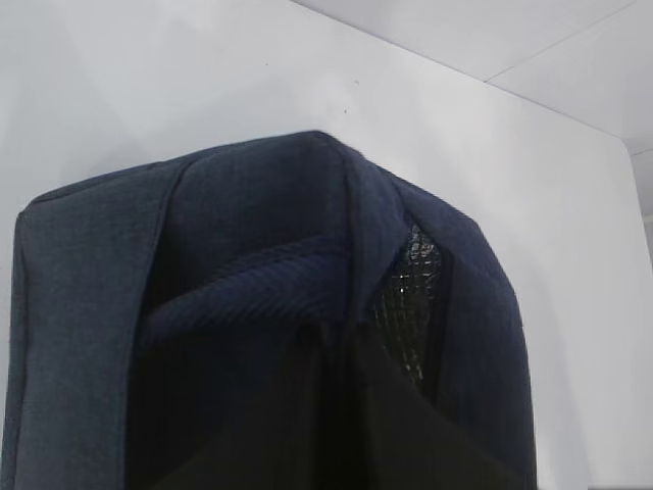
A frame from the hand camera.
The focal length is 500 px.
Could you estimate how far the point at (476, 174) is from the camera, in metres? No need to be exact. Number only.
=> 0.52
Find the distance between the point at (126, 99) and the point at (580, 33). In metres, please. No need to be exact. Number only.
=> 0.43
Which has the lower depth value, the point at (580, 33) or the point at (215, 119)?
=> point at (215, 119)
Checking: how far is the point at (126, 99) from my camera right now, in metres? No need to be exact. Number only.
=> 0.32
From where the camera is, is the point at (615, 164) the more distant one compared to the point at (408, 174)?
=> Yes.
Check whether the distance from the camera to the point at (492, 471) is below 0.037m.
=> No.
